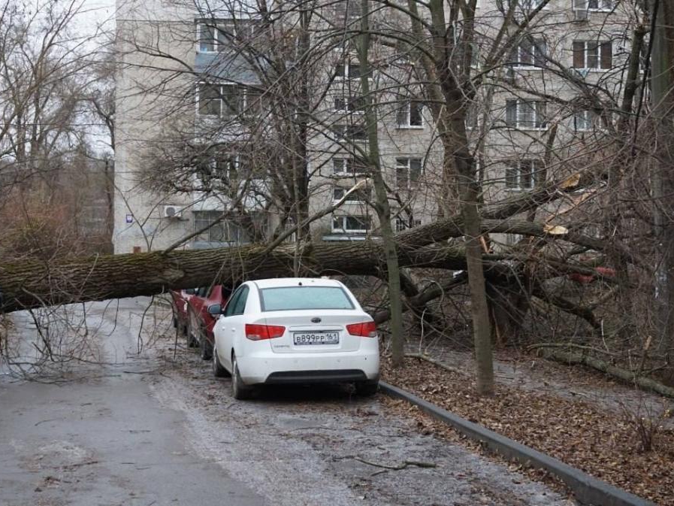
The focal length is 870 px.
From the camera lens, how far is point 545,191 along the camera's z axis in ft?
33.4

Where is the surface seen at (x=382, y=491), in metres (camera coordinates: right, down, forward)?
(0.34, 1.80, 6.61)

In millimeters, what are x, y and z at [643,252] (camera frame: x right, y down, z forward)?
(4057, -10, 11723)

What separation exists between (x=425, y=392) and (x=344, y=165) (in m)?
5.82

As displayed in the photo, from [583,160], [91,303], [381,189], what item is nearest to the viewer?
[583,160]

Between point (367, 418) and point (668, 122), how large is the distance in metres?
4.42

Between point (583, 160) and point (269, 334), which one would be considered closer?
point (583, 160)

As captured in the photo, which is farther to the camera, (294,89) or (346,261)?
(346,261)

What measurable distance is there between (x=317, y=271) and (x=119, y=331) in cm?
734

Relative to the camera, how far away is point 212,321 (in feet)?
47.0

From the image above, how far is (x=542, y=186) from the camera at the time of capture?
9.41m

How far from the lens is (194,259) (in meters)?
14.2

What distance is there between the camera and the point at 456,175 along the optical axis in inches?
394

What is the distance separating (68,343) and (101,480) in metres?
7.15

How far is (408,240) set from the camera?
50.1 ft

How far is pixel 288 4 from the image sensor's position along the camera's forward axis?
31.8ft

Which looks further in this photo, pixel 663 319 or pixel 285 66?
pixel 285 66

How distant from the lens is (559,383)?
12365 millimetres

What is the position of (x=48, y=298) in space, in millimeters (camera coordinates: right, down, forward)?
(-4294, 682, 12892)

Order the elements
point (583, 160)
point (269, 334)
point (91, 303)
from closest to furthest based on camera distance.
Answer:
point (583, 160)
point (269, 334)
point (91, 303)

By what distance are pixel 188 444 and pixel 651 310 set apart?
6.58 m

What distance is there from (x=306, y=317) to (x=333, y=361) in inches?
23.9

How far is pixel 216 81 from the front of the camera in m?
10.9
